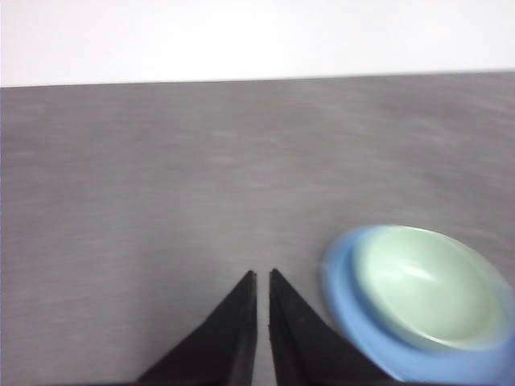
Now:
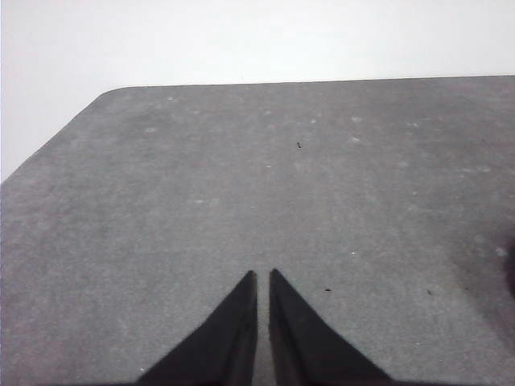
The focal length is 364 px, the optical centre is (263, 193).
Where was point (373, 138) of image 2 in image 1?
[226, 156]
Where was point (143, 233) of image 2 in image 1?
[22, 287]
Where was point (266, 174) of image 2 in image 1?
[133, 205]
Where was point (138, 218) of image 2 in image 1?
[14, 271]
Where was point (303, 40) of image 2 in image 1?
[160, 45]
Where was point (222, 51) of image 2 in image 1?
[75, 54]
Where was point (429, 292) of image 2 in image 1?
hidden
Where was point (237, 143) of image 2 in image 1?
[103, 169]
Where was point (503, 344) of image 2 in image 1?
hidden
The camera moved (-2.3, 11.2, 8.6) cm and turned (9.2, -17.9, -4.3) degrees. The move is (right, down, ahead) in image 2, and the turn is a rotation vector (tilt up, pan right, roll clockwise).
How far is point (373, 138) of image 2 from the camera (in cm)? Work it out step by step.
Match in image 1: (226, 156)
Lens distortion: small
With the camera's turn undone = (226, 156) rotated by (-9.2, 17.9, 4.3) degrees = (342, 217)
Parallax in y = 217 - 138 = 79 px
Pixels from centre = 217 - 193 = 24 px
Depth = (focal length × move down - pixels from centre × move ahead) / parallax = (364 × 11.2 - 24 × 8.6) / 79 = (4076.8 - 206.4) / 79 = 3870.4 / 79 = 49.0 cm
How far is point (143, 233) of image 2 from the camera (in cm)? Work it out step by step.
Match in image 1: (22, 287)
Lens distortion: small
With the camera's turn undone = (22, 287) rotated by (-9.2, 17.9, 4.3) degrees = (147, 321)
Parallax in y = 321 - 233 = 88 px
Pixels from centre = 321 - 193 = 128 px
Depth = (focal length × move down - pixels from centre × move ahead) / parallax = (364 × 11.2 - 128 × 8.6) / 88 = (4076.8 - 1100.8) / 88 = 2976 / 88 = 33.8 cm
